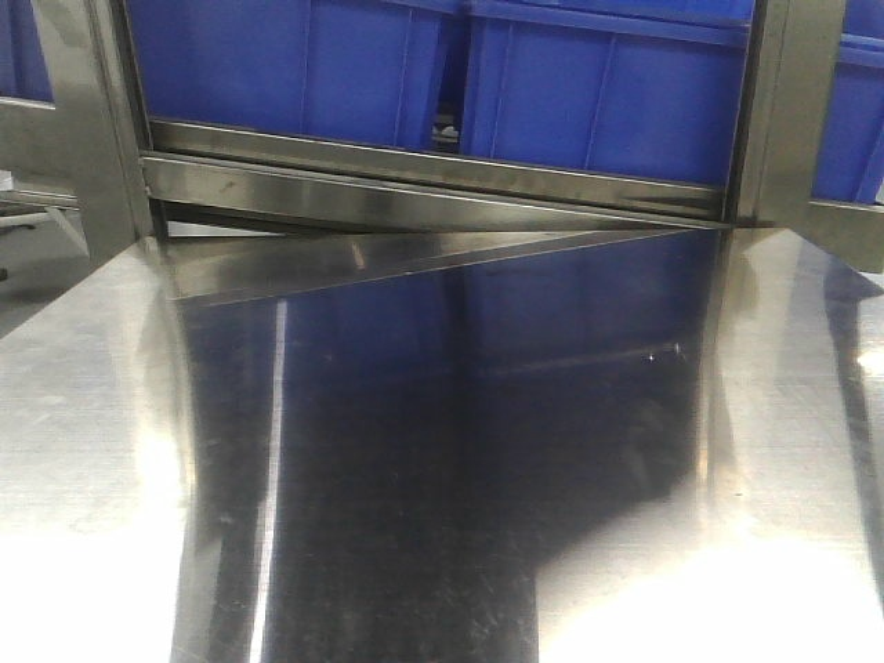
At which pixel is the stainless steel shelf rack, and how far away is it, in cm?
(90, 183), 63.8 cm
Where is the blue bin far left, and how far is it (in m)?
(24, 66), 0.697 m
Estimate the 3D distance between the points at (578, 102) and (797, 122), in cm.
20.5
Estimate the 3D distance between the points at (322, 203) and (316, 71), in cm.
15.4
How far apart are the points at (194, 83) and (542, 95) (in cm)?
36.2
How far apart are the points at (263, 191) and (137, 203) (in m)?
0.123
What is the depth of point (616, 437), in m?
0.331
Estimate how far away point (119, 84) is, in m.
0.611
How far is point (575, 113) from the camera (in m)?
0.698
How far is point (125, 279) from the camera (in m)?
0.677
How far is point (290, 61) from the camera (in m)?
0.702
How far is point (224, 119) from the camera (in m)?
0.722
